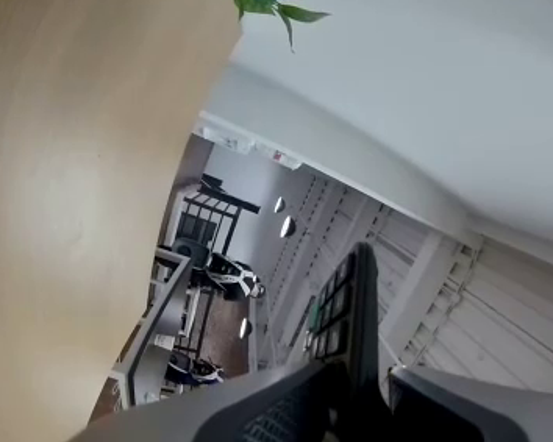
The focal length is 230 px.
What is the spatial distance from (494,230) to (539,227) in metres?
0.472

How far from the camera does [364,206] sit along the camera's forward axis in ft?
11.985

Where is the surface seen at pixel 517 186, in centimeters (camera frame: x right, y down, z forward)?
(92.2, -17.0, 61.2)

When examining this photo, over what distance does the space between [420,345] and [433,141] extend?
6.769ft

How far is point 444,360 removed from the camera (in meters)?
1.513

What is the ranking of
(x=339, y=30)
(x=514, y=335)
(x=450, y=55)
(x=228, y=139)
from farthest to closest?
1. (x=228, y=139)
2. (x=514, y=335)
3. (x=339, y=30)
4. (x=450, y=55)

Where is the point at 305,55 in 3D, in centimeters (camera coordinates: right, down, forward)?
(6.3, -54.8, 71.2)

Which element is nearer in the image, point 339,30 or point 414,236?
point 339,30

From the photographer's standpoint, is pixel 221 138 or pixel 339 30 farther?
pixel 221 138

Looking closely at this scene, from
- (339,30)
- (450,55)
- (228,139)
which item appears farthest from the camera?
(228,139)

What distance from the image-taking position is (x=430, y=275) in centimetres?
182.8

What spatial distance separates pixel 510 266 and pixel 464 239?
1.494ft

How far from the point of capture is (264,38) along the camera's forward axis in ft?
2.341

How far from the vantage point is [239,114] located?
4.134ft

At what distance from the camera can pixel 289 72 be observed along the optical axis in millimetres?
930

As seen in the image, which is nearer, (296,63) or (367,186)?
(296,63)

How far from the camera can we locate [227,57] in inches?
27.63

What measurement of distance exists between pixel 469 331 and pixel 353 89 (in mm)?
2045

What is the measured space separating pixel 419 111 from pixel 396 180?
30.86 inches

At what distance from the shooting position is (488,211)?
1152 mm

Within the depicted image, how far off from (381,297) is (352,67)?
2.748 meters

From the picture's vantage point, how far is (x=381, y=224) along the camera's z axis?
3.347m

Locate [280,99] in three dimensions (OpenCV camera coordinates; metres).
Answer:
(-0.005, -0.647, 1.226)
